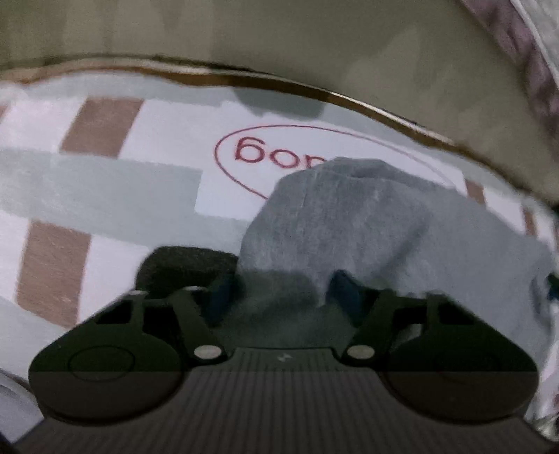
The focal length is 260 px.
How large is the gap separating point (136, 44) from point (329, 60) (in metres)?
0.19

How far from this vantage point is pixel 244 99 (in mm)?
223

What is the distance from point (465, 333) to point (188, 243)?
0.16 m

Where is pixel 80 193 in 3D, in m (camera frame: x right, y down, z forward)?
(-0.157, -0.025, 0.155)

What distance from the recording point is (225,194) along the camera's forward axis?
0.18m

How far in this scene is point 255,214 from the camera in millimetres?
185

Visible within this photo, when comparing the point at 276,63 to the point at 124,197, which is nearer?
the point at 124,197

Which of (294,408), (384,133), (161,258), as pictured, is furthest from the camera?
(384,133)

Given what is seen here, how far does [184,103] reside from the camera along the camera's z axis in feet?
0.68

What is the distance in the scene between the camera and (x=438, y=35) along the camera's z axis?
15.9 centimetres

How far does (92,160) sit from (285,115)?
0.18m

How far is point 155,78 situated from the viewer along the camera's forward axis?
0.21 metres

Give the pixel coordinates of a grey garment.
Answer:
[353,223]

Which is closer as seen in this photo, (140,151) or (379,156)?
(140,151)

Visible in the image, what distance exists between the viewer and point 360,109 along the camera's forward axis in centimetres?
25.8

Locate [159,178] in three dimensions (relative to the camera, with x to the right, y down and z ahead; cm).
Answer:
(-9.3, -3.4, 17.6)

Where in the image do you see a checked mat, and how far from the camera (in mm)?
[104, 195], 160 mm

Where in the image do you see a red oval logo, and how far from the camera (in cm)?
[275, 153], 20.9 cm

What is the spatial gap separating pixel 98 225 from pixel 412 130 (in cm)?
32.7

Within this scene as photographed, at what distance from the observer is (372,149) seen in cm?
24.1
